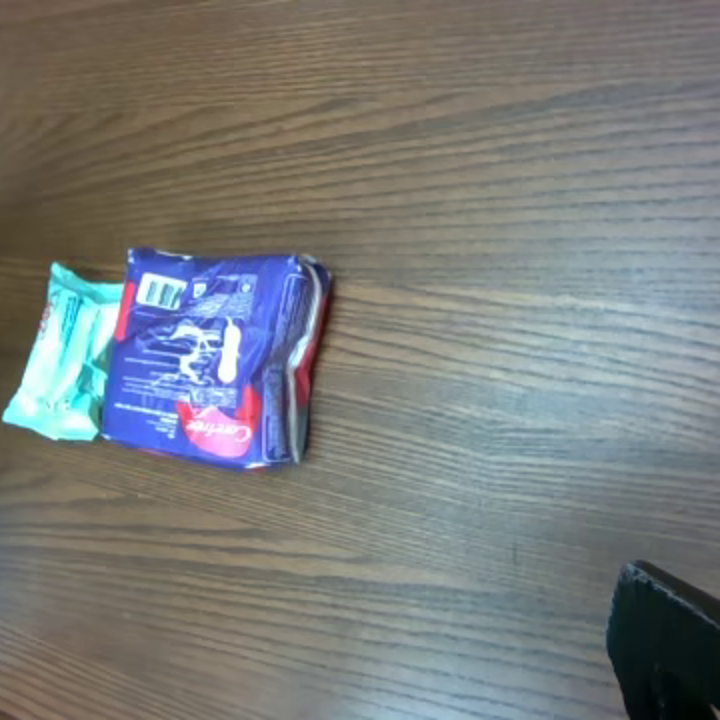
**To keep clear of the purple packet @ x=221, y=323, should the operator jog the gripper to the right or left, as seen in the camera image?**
right

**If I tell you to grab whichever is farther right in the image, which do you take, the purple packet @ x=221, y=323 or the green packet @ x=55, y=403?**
the purple packet

